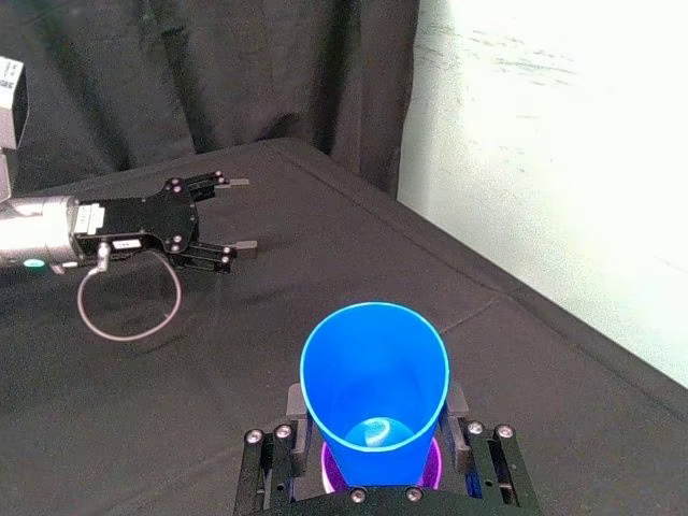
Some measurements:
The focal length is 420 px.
Q1. Can you tell me which is farther away, point [192, 373] or point [40, 292]?
A1. point [40, 292]

Q2. What is the distance between the camera and point [405, 291]? (Unit: centimeters)
A2. about 47.7 cm

Q3. For this image, determine the depth of point [427, 57]. (Unit: centimeters)
A3. about 85.8 cm

Q4. Camera distance of point [381, 97]? (Unit: centimeters)
A4. about 81.8 cm

Q5. What is the distance between point [405, 291] and point [192, 373], measured point to point? (Unit: centimeters)
A5. about 23.6 cm

Q6. How much distance separates the camera from point [648, 438]? (Unit: centimeters)
A6. about 33.1 cm

